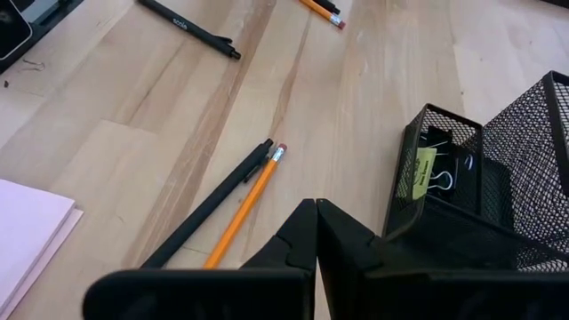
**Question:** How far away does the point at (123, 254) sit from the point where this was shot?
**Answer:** Estimated at 7.1 inches.

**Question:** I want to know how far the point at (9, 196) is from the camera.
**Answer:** About 7.0 inches from the camera.

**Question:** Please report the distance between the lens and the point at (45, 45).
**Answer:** Roughly 9.9 inches from the viewpoint.

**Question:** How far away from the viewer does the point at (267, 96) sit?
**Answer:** 10.6 inches from the camera.

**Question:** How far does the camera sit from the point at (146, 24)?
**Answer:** I'd say 11.3 inches.

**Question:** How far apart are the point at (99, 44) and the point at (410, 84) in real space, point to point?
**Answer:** Estimated: 12.5 inches.

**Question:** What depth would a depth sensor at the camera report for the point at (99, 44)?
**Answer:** I'd estimate 10.4 inches.

